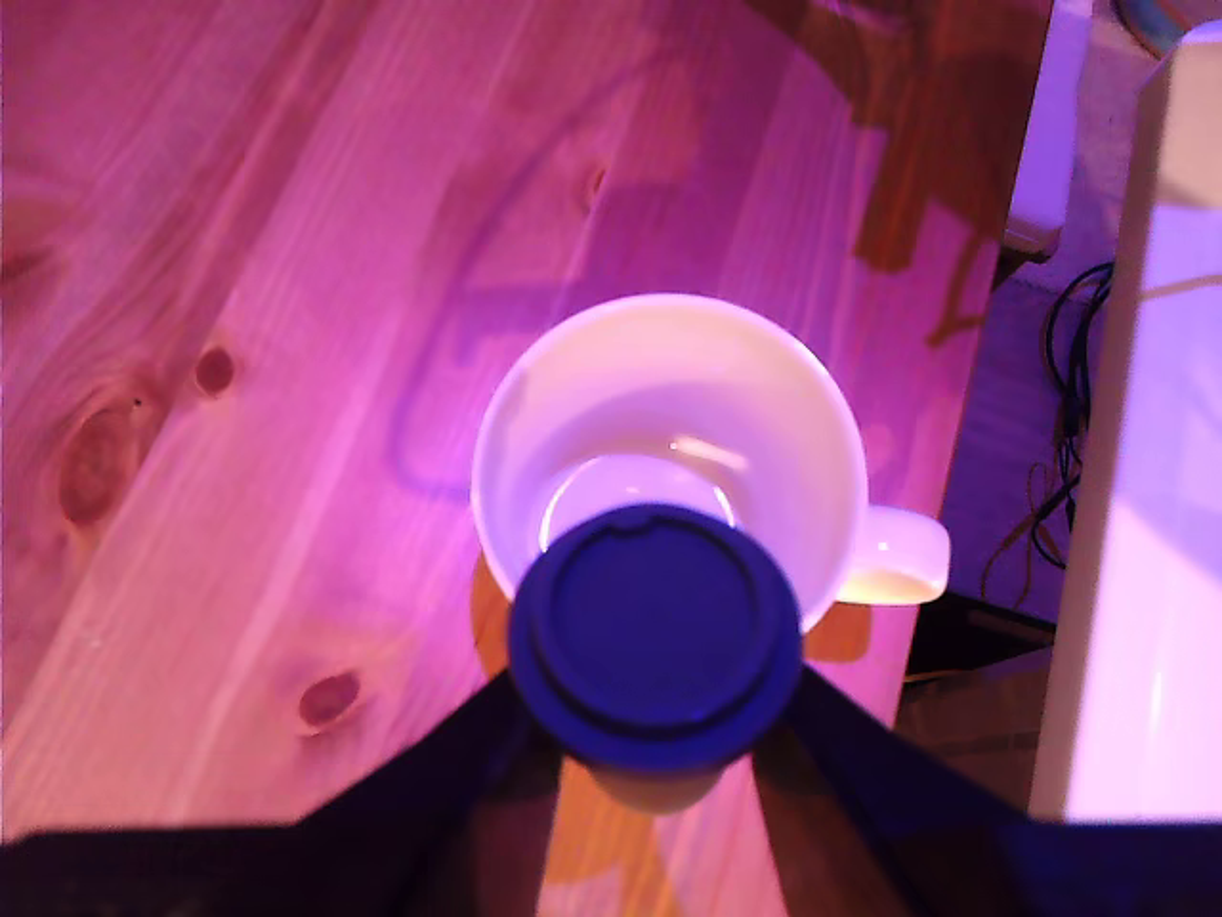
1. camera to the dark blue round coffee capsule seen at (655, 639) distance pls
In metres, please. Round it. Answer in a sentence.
The distance from the camera to the dark blue round coffee capsule seen at (655, 639) is 0.09m.
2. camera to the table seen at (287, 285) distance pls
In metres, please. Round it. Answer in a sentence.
The distance from the camera to the table seen at (287, 285) is 0.27m.
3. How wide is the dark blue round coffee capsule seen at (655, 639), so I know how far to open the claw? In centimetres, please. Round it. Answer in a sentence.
The true width of the dark blue round coffee capsule seen at (655, 639) is 3cm.
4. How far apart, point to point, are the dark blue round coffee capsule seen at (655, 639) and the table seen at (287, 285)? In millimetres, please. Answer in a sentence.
In the real scene, the dark blue round coffee capsule seen at (655, 639) and the table seen at (287, 285) are separated by 222mm, point to point.
